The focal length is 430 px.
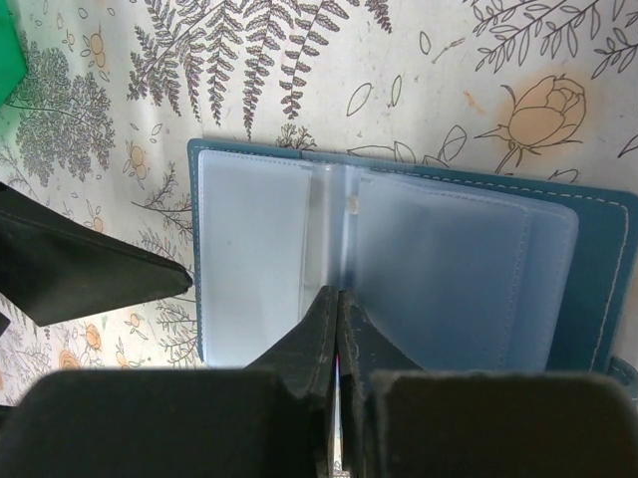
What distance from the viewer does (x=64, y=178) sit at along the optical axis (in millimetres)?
266

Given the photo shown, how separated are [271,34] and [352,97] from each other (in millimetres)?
41

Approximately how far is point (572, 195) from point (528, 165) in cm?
1.3

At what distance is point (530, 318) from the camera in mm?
112

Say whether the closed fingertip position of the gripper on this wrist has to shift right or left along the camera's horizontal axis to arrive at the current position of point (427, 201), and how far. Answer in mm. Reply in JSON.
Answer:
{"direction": "right", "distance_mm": 25}

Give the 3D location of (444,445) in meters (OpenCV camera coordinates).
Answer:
(0.009, 0.015, 0.030)

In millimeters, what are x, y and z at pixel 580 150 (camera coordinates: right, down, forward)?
(65, -22, 103)

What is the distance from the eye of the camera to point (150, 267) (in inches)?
6.84

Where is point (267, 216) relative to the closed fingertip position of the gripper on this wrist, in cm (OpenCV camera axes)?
(-2.5, -2.8, 0.9)

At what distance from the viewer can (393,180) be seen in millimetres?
131

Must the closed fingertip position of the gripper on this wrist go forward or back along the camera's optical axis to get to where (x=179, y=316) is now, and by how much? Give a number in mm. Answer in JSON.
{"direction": "forward", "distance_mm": 72}

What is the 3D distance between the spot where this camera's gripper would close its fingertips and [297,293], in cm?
1.8

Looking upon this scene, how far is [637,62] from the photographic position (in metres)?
0.093

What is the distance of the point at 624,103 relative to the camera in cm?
9.6

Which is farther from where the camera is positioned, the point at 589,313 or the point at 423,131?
the point at 423,131

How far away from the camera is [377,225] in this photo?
136 mm

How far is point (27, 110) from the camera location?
0.910 feet

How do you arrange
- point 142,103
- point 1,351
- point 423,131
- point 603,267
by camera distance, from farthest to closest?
point 1,351
point 142,103
point 423,131
point 603,267

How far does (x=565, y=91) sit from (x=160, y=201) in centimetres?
17.5

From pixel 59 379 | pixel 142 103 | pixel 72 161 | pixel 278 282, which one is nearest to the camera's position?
pixel 59 379

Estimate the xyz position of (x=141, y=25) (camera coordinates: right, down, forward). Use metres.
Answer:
(-0.079, -0.095, 0.196)

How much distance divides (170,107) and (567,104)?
0.517 ft

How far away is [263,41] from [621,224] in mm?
128

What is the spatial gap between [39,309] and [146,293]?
48 mm

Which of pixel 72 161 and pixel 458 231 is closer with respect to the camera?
pixel 458 231

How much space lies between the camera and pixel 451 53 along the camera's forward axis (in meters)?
0.118

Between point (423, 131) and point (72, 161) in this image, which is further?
point (72, 161)
